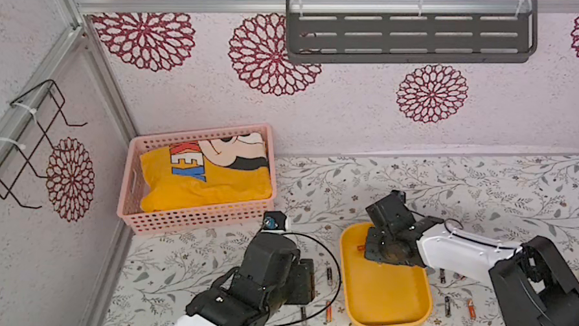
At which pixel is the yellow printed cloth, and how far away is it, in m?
(232, 165), 1.132 m
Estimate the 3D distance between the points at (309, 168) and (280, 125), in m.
0.131
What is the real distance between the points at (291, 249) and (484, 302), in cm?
50.5
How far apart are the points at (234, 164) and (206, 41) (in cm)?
27.8
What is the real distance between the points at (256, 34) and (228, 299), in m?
0.638
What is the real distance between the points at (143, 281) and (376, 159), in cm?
61.9
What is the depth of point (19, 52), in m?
0.821
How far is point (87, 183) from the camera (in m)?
1.041
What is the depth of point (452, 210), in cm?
113.4
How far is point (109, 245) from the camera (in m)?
1.131
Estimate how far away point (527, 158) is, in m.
1.249
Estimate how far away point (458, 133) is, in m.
1.242
